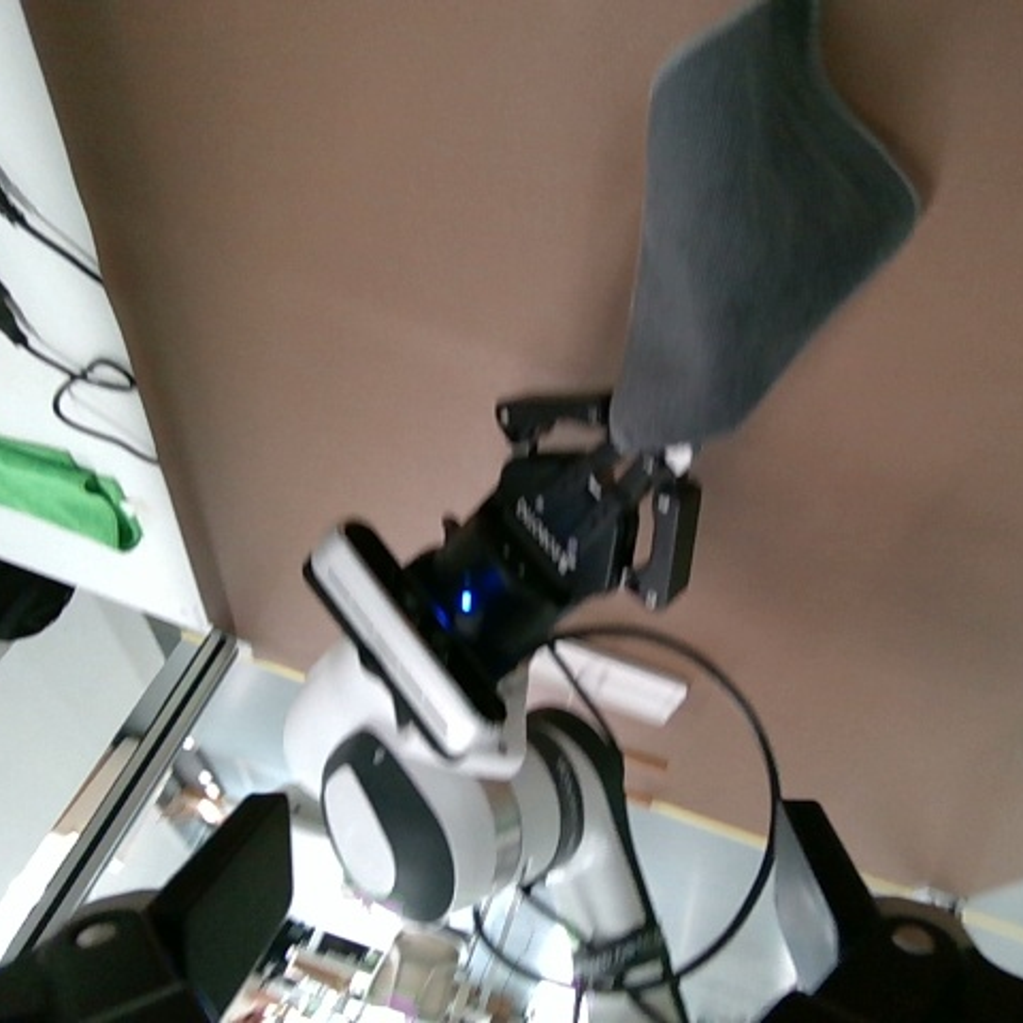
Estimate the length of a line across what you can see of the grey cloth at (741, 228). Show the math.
Actual span ≈ 14.5 cm
Edges: (644, 216), (896, 248)
Span in pixels = sqrt((896 - 644)^2 + (248 - 216)^2) = 254 px
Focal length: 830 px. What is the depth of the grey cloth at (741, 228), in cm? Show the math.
Distance from the camera = focal length * actual span / span in pixels = 830 * 14.5 / 254 = 47.4 cm
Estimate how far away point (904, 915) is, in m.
0.108
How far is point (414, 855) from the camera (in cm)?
44.6
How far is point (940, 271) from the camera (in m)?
0.479
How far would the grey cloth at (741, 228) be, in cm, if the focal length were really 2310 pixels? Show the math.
Distance from the camera = focal length * actual span / span in pixels = 2310 * 14.5 / 254 = 131.9 cm
